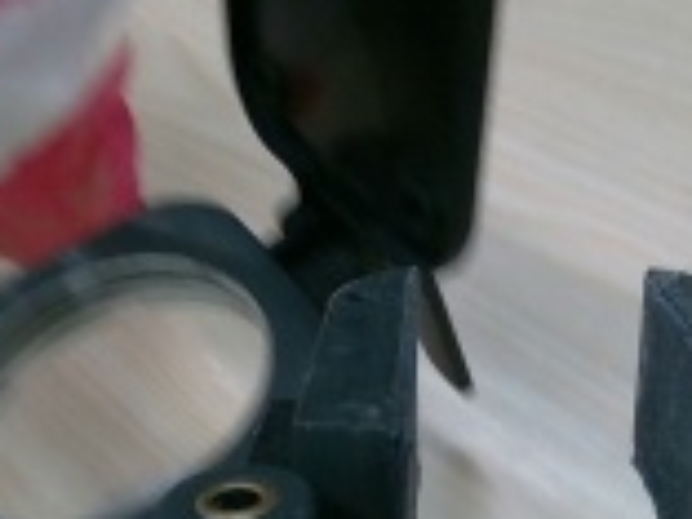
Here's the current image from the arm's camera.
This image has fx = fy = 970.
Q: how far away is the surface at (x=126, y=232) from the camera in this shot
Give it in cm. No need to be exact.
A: approx. 19cm
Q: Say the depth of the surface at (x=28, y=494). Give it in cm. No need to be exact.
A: approx. 26cm
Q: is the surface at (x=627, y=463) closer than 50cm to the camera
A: yes
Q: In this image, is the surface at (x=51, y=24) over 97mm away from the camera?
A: yes
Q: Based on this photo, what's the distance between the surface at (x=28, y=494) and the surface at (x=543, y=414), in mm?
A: approx. 135mm
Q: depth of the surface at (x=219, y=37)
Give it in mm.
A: approx. 398mm
